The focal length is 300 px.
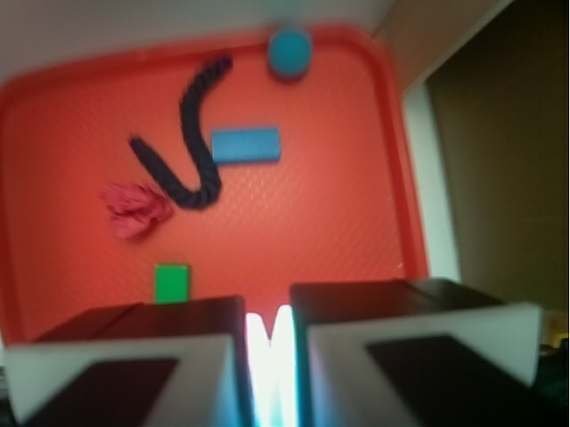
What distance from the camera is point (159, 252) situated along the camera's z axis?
0.860 ft

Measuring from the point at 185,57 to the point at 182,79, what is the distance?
20mm

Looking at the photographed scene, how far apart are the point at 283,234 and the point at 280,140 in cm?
8.5

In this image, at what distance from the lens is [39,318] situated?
0.846ft

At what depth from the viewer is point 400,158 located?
0.840ft

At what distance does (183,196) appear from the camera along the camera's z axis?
0.858ft

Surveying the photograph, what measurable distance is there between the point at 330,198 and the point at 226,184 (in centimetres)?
9.5

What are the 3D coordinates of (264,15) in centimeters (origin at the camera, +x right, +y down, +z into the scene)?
(-0.5, -17.5, 24.6)

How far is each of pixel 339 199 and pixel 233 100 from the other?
13.3 cm

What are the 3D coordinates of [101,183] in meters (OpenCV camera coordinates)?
(-0.155, -0.031, 0.264)

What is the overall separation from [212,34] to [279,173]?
0.459ft

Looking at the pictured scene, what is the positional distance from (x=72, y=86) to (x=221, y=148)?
16.2 centimetres

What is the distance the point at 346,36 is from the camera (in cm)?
26.4

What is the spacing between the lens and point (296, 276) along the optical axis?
0.26 meters

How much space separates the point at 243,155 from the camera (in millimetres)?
258

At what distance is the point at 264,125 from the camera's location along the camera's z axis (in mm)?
267

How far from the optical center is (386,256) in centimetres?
26.8

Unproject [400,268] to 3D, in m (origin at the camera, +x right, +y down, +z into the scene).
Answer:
(0.119, 0.046, 0.267)
